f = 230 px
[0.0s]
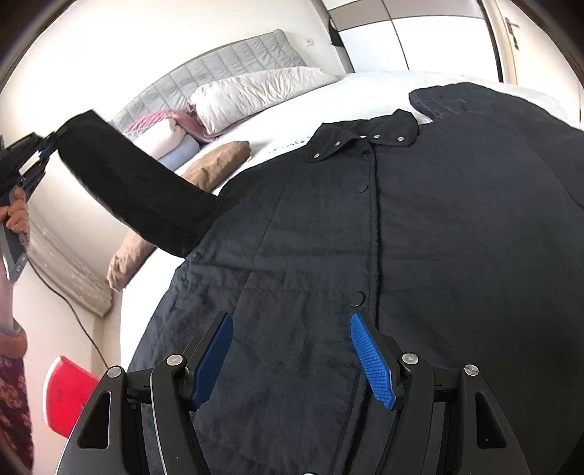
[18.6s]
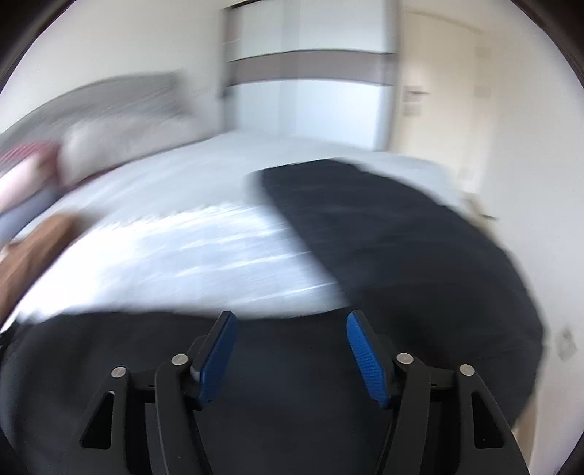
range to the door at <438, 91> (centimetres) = 142
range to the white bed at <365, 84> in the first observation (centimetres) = 82
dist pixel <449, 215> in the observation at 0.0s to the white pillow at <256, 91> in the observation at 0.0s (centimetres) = 133
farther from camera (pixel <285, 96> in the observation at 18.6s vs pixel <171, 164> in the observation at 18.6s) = pixel <285, 96> in the observation at 18.6s
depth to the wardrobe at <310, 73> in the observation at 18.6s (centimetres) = 152
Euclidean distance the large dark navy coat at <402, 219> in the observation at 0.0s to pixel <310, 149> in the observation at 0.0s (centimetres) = 27
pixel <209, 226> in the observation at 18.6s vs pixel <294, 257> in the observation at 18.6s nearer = pixel <294, 257> in the observation at 18.6s
